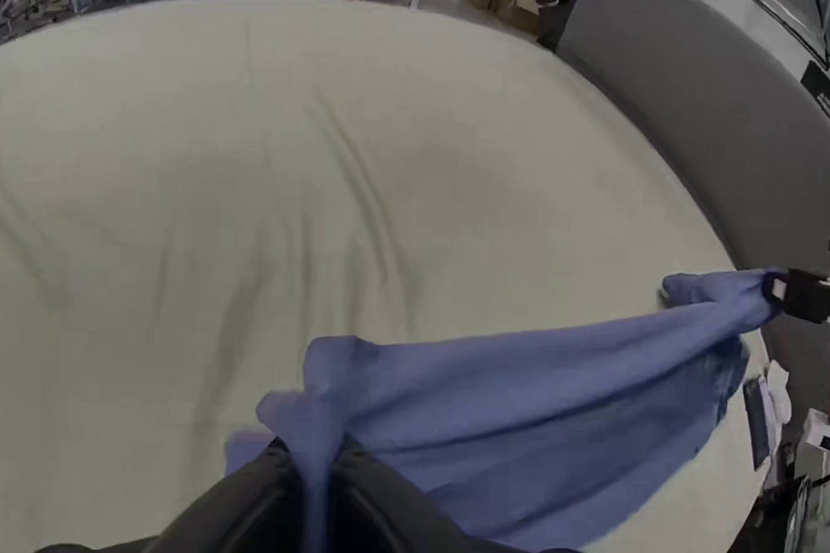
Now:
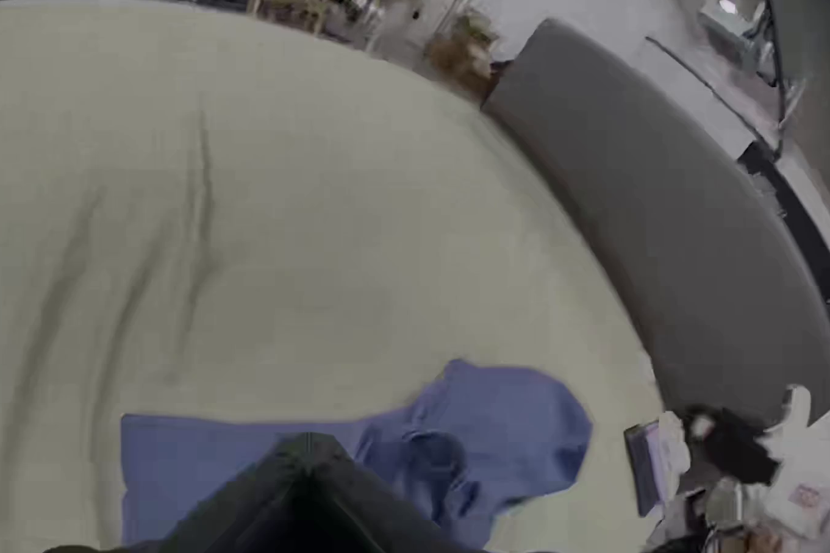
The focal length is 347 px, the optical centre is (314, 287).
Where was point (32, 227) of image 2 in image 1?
[195, 267]
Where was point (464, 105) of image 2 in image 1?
[540, 52]
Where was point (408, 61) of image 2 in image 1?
[459, 10]
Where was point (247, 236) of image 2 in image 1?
[433, 239]
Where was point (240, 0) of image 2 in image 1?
out of view
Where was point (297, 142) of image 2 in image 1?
[431, 123]
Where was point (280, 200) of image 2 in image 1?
[446, 192]
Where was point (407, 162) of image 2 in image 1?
[529, 128]
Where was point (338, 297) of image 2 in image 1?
[529, 290]
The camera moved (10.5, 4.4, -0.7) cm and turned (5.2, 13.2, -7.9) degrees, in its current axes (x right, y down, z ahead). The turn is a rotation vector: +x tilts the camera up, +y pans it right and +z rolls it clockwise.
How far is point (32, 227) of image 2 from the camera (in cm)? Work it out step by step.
In image 1: (195, 267)
Lens distortion: too large to triangulate
Depth by eye ≈ 24.4 cm
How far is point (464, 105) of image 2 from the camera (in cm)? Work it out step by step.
In image 1: (540, 52)
Lens distortion: too large to triangulate
Depth by eye ≈ 108.7 cm
